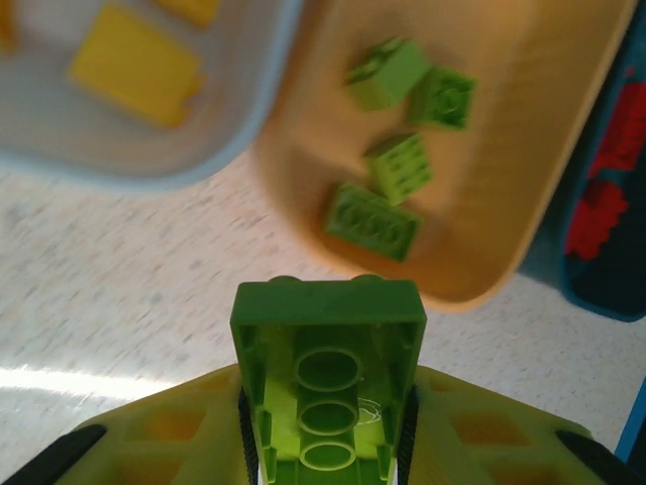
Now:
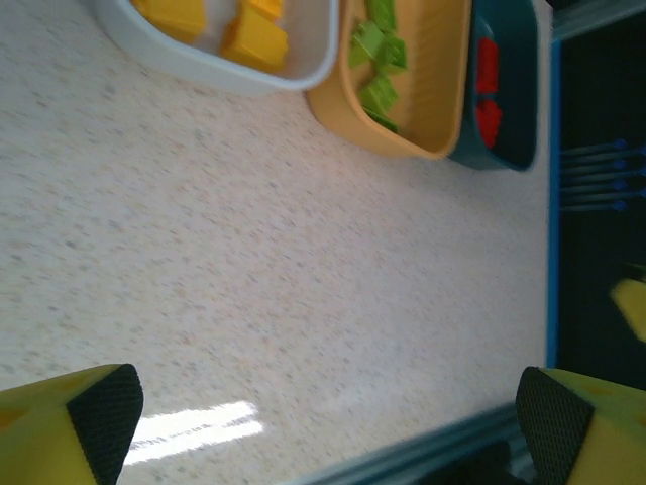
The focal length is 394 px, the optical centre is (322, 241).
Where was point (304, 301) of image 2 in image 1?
hidden
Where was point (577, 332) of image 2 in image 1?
out of view
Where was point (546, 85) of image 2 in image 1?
out of view
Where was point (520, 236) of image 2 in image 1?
[597, 376]
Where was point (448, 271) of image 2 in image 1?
hidden
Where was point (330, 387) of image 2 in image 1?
out of view
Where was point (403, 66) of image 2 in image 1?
[460, 123]
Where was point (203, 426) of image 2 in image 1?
out of view
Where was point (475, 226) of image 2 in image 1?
[525, 363]
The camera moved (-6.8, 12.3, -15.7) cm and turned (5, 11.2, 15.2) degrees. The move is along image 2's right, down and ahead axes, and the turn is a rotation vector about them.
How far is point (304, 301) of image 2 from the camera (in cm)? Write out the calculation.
Same point in image 1: hidden, so can't triangulate
Depth ≈ 35.6 cm
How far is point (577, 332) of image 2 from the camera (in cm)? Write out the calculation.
Same point in image 1: out of view, so can't triangulate
Depth ≈ 70.7 cm
